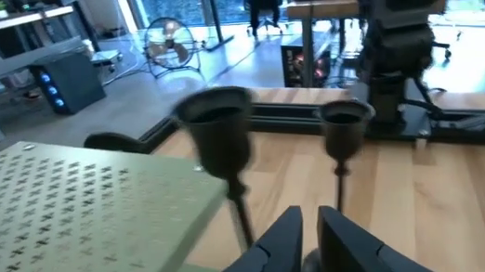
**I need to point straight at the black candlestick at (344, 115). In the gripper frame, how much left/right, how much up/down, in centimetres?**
Right: 2.8 centimetres, up: 2.2 centimetres

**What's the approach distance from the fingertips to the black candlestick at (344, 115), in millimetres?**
Approx. 94 millimetres

